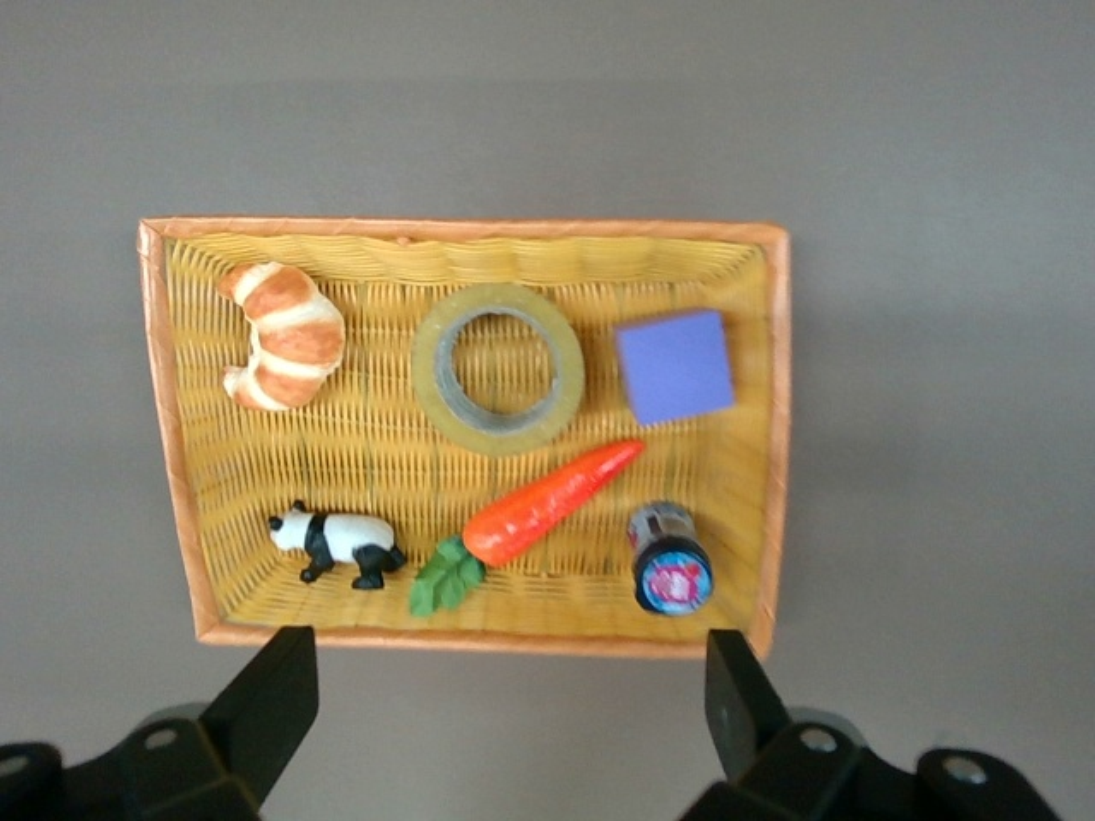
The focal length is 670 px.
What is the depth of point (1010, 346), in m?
0.464
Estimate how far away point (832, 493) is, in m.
0.489
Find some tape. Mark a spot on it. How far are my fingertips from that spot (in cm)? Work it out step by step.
Where the fingertips would meet: pixel (511, 668), depth: about 16.4 cm
Tape: pixel (476, 428), depth: about 43.3 cm
Forward = object depth - fingertip depth = 43.3 - 16.4 = 26.9 cm
Right of the fingertips: about -3.9 cm
Down from the fingertips: about -5.5 cm
Straight-line distance = sqrt(forward^2 + right^2 + down^2) = sqrt(26.9^2 + (-3.9)^2 + (-5.5)^2) = 27.7 cm
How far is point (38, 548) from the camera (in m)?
0.512
